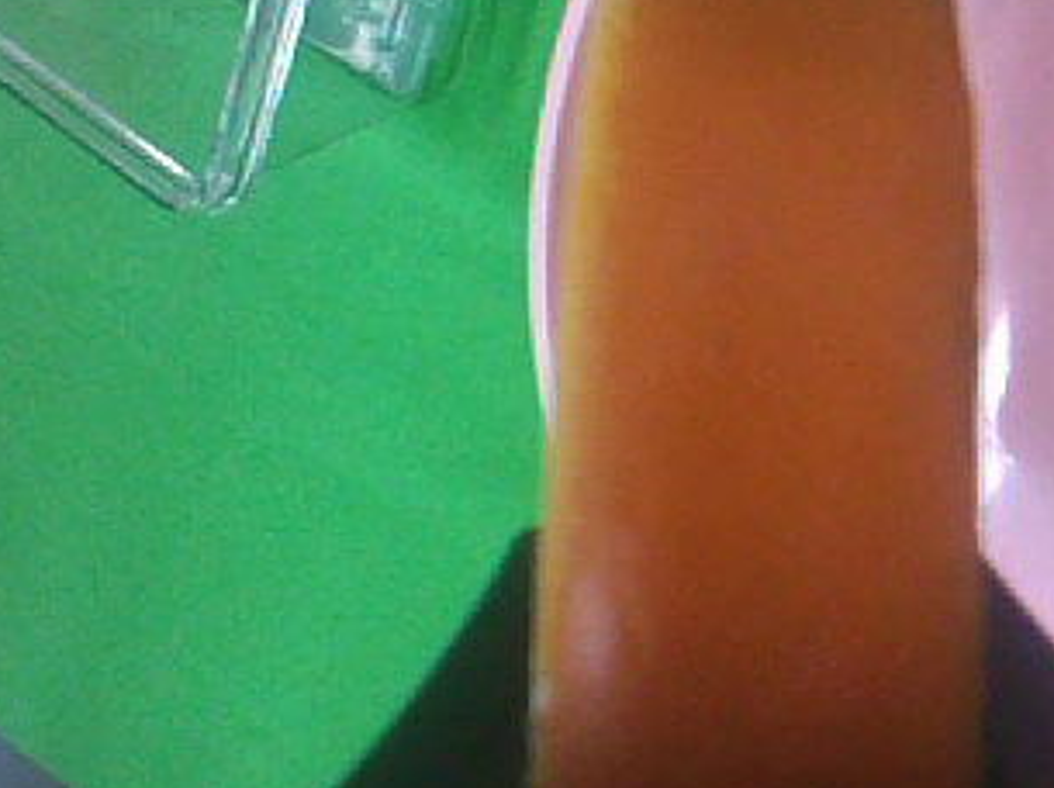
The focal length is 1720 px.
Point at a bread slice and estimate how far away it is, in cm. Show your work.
Pixel: (755, 558)
Endpoints: (552, 454), (974, 461)
Size in the image = √((974 − 552)² + (461 − 454)²) = 422 px
True size ≈ 2.0 cm
Depth = focal length × true size / size in the image = 1720 × 2.0 / 422 = 8.2 cm
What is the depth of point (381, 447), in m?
0.312
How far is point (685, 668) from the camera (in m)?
0.076
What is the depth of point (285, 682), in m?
0.342
